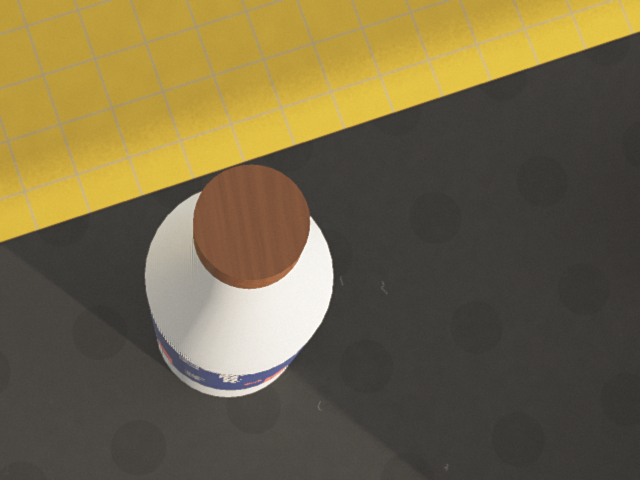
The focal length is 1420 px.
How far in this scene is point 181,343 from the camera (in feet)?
1.46

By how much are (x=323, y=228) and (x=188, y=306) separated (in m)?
0.18

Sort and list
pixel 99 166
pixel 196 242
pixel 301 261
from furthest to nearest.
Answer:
1. pixel 99 166
2. pixel 301 261
3. pixel 196 242

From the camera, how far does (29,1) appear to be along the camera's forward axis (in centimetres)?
153.1

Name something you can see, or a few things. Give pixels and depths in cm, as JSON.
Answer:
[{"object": "bottle", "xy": [237, 281], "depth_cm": 36.5}]

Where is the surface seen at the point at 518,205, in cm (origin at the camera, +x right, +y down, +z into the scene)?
(8.5, -1.5, 60.9)

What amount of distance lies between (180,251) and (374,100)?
1141 mm

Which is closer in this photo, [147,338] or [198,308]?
[198,308]

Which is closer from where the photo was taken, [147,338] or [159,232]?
[159,232]

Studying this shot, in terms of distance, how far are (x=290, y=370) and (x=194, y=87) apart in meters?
0.98

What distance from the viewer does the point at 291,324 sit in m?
0.43

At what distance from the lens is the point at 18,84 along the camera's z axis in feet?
4.97

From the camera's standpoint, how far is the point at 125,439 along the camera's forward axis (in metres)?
0.58

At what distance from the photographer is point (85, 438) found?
1.888 ft

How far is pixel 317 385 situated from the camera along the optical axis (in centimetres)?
58.8

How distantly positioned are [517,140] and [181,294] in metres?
0.23

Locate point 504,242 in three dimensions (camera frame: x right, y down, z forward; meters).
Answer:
(0.079, 0.001, 0.605)

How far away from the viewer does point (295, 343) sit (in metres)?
0.45
